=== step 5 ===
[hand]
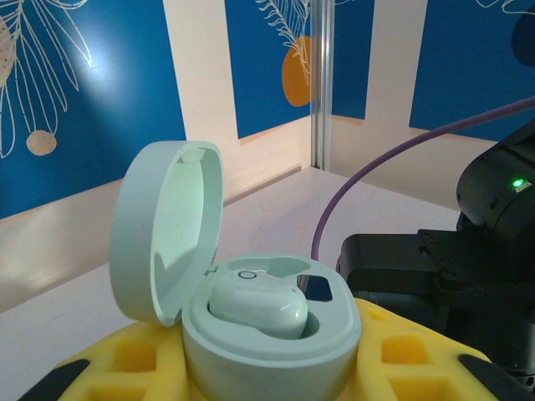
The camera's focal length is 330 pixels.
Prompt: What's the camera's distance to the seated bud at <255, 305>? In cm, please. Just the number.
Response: 6.5

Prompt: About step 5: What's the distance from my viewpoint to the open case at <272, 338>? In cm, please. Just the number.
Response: 6.0

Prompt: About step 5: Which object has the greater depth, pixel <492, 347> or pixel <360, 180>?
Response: pixel <360, 180>

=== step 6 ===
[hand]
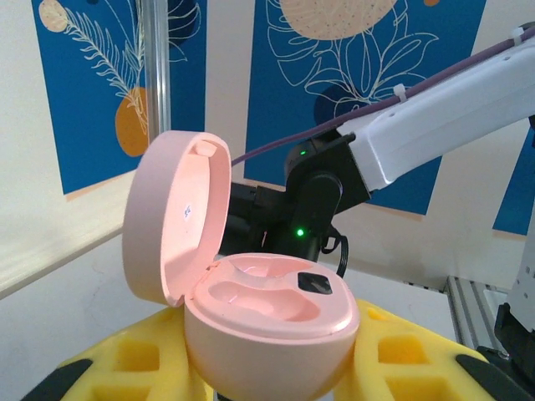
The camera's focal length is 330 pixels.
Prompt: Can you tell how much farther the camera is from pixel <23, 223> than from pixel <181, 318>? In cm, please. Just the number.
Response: 47.9

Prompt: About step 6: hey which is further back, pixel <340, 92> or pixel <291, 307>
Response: pixel <340, 92>

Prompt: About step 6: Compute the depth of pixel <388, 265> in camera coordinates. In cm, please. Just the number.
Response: 74.7

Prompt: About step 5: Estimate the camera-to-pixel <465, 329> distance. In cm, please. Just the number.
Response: 19.4

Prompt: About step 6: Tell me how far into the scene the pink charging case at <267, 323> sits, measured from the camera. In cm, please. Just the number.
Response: 6.5

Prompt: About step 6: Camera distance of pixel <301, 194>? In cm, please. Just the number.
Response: 26.7

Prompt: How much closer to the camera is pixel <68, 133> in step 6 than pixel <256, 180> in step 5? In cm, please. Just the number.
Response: 18.1

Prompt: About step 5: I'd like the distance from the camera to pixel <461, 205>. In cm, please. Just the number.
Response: 20.7

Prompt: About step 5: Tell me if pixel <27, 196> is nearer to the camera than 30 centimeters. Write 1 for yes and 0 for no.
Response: 0

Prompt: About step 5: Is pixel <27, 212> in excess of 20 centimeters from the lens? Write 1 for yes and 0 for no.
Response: 1

